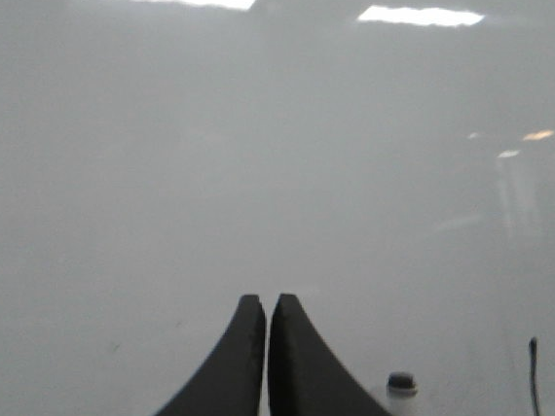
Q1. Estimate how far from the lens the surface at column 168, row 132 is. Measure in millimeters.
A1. 260 mm

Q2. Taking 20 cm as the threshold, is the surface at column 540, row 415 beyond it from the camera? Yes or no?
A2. Yes

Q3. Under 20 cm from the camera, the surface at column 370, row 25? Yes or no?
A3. No

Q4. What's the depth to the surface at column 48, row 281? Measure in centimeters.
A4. 22.7 cm

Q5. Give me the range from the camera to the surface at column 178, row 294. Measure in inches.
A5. 9.6 in

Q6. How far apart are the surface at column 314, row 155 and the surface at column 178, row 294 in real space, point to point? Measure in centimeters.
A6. 11.3 cm

